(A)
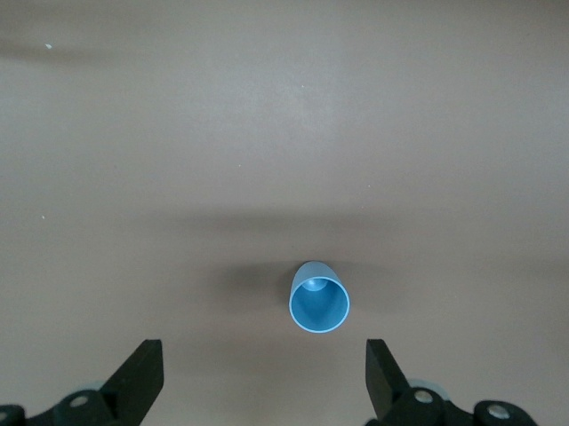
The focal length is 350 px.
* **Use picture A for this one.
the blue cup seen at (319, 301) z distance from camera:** 53.2 cm
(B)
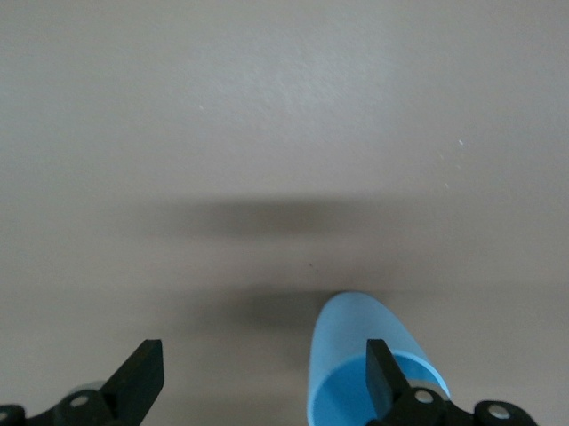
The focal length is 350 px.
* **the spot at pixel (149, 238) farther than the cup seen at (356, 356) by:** 9.2 cm
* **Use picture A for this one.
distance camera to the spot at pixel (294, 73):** 48.3 cm
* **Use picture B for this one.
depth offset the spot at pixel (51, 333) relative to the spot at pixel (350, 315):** 5.9 cm
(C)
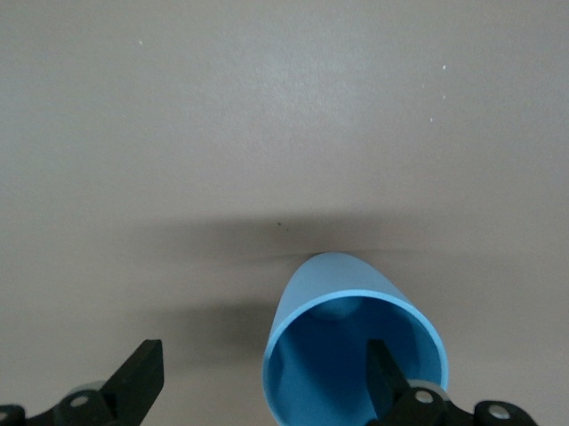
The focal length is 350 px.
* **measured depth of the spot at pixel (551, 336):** 25.4 cm
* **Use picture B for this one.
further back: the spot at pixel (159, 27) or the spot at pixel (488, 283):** the spot at pixel (488, 283)
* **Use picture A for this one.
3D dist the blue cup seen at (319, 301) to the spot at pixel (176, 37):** 43.3 cm
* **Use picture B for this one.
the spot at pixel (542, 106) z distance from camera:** 24.8 cm
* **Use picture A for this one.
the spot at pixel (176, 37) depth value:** 47.1 cm
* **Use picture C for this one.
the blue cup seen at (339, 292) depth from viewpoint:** 13.7 cm
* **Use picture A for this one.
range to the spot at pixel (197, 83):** 48.4 cm
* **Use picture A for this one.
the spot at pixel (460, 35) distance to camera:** 47.6 cm
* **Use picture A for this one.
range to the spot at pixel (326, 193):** 52.1 cm
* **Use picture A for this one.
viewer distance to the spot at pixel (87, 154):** 50.3 cm
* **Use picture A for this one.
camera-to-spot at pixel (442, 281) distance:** 55.6 cm
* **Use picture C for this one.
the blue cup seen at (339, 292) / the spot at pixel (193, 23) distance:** 18.7 cm
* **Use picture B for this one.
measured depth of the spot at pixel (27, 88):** 24.8 cm
